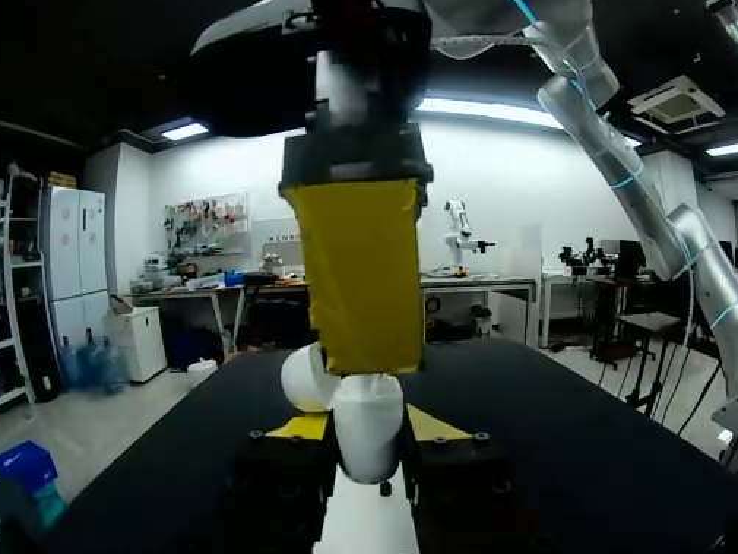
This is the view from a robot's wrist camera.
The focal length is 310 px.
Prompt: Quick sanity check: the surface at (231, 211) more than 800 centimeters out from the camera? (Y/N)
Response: N.

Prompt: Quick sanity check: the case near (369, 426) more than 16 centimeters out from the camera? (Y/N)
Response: N.

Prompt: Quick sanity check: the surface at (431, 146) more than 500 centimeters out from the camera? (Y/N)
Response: N.

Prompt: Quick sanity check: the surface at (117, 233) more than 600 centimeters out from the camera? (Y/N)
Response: N.

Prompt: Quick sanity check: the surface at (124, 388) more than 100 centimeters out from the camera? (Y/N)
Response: Y.

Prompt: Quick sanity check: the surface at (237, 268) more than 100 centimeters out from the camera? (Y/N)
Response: Y.

